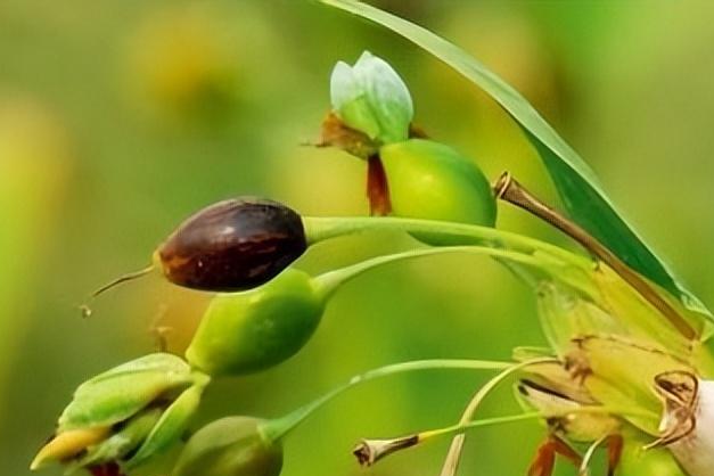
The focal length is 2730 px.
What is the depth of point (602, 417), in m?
0.170
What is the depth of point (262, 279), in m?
0.171
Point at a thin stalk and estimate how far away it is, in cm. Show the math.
Location: (367, 376)
Edges: (268, 423), (507, 361)
Apparent span = sqrt((507 - 268)^2 + (423 - 361)^2) = 247 px
Actual span: about 1.6 cm
Distance from the camera = focal length * actual span / apparent span = 2730 * 1.6 / 247 = 17.7 cm
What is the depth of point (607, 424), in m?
0.170
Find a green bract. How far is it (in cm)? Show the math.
Location: (133, 411)
Edges: (55, 456), (203, 374)
Apparent span = sqrt((203 - 55)^2 + (456 - 374)^2) = 169 px
Actual span: about 1.1 cm
Distance from the camera = focal length * actual span / apparent span = 2730 * 1.1 / 169 = 17.8 cm
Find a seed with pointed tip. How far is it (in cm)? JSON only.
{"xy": [231, 245], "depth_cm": 17.0}
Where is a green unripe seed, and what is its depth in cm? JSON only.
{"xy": [256, 325], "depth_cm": 17.3}
